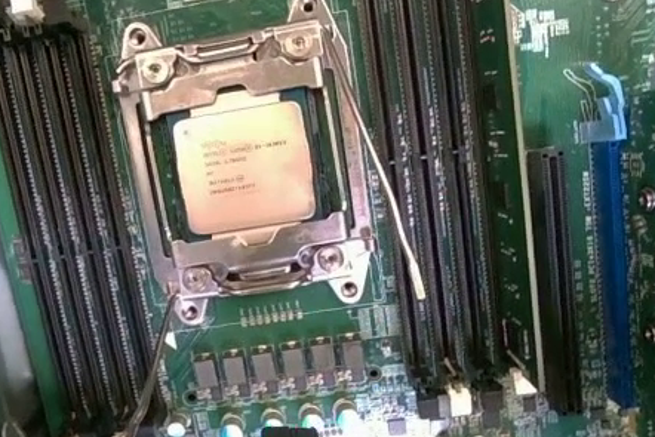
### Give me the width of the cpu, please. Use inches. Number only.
1.7

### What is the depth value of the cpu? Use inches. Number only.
7.5

